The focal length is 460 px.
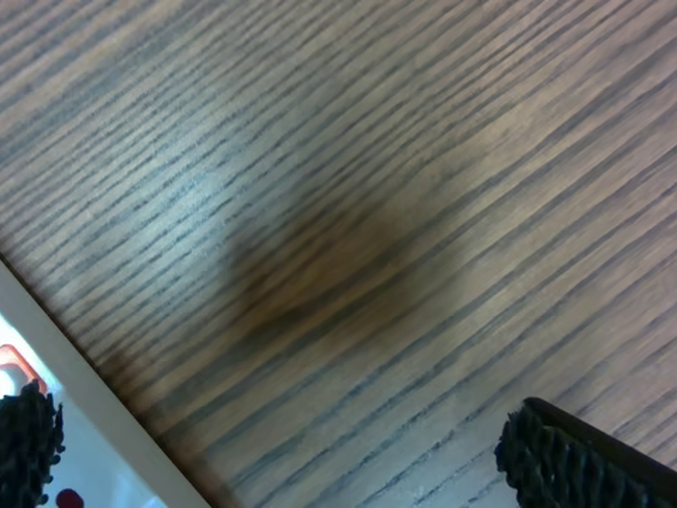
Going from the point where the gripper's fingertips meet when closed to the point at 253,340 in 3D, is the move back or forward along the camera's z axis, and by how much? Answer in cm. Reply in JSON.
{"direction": "forward", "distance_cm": 3.5}

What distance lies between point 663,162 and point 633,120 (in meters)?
0.016

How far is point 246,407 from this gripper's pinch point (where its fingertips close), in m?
0.041

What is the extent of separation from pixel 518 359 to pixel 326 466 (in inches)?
2.55

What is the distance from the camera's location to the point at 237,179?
128 mm

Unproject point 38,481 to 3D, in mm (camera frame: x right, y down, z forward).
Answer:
(-56, 43, 81)

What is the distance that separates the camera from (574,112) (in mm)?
141

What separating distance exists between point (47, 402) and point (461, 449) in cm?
11.2

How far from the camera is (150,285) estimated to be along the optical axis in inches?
4.93

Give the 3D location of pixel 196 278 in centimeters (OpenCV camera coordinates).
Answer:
(-4.0, 0.7, 12.7)

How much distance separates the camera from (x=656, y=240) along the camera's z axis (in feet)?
0.477

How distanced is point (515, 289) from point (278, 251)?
7.0 cm

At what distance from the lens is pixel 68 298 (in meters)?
0.122

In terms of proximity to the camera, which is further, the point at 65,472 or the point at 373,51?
the point at 373,51

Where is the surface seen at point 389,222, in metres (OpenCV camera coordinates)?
(0.014, -0.009, 0.134)

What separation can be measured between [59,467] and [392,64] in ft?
0.449

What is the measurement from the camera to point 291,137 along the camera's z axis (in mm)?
130

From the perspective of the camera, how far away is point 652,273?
146 mm

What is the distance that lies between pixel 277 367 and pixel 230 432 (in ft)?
0.076

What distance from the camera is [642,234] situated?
14.5 cm

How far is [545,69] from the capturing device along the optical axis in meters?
0.139

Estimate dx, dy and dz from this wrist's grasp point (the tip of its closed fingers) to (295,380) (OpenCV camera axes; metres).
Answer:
(-0.003, 0.002, 0.037)

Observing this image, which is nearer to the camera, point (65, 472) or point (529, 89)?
point (65, 472)

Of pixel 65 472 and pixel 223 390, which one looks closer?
pixel 65 472

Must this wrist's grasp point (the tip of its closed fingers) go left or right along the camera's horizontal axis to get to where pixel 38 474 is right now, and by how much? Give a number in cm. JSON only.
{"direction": "left", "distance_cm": 4.7}
